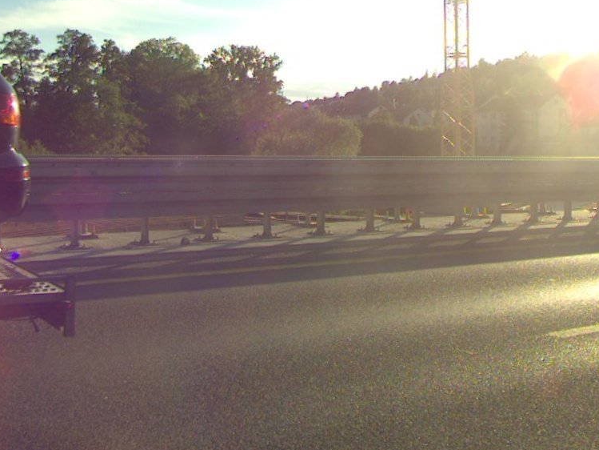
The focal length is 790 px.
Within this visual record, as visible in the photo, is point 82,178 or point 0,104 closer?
point 0,104

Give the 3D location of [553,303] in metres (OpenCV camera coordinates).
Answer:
(2.27, 0.66, 7.53)

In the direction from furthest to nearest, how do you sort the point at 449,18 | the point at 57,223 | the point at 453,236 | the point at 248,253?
the point at 449,18, the point at 453,236, the point at 248,253, the point at 57,223

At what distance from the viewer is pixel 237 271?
28.2 ft

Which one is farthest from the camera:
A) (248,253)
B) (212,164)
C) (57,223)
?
(212,164)

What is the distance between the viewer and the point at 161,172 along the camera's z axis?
5379 mm

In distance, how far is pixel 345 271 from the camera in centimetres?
897

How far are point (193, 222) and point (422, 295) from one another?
509 cm

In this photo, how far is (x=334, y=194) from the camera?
1218 centimetres

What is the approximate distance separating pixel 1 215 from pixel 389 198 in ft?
29.1

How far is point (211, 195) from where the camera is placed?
10.9 m

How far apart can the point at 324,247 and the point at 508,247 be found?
2.58 metres

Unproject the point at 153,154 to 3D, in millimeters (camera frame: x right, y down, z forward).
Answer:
(-986, -450, 5252)

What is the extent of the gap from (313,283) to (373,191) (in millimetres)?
4813

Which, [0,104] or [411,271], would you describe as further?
[411,271]

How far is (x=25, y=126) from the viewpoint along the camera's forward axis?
15.6ft

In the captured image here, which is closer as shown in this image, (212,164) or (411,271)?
(411,271)

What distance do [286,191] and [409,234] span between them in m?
2.04

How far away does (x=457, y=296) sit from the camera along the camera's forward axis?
7.63 m

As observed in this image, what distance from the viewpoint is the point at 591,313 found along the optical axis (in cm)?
718

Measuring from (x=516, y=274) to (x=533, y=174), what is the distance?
6.13 metres

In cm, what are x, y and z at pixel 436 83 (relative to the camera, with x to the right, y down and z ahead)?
(1191, -1199, 7010)

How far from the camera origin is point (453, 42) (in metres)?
68.6
